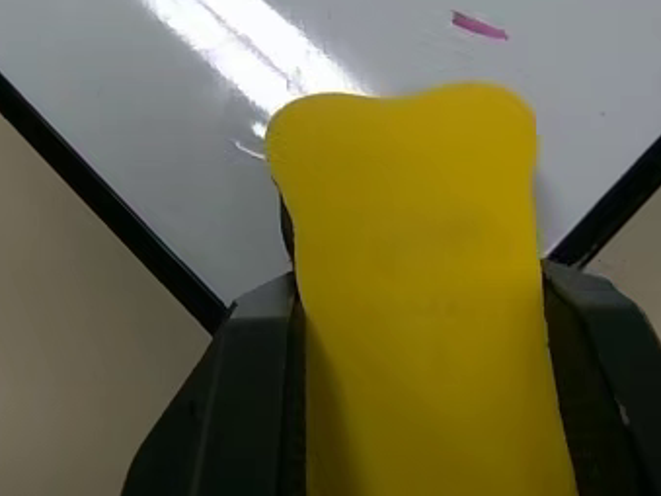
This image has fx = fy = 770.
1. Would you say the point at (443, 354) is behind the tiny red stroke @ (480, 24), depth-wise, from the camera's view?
No.
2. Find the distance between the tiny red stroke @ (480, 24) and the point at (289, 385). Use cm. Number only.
6.9
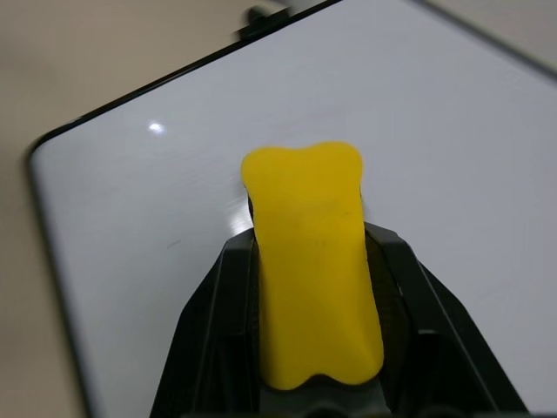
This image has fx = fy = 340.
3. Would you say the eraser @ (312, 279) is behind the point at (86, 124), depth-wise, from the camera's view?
No.
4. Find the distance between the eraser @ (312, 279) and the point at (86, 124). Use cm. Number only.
11.1
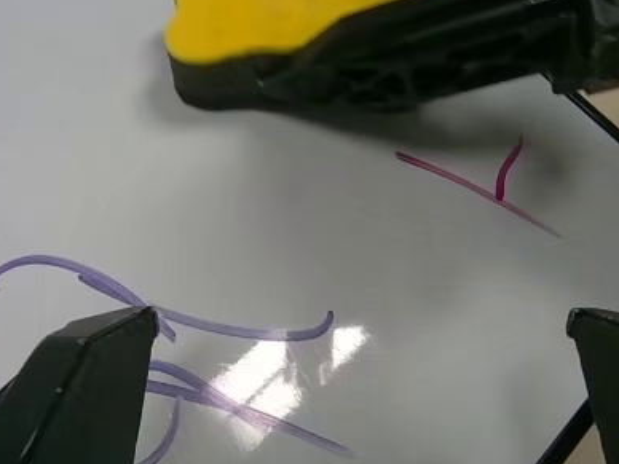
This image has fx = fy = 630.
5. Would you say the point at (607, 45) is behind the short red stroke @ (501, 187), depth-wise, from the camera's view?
No.
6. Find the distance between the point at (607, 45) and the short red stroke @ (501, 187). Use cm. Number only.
6.4
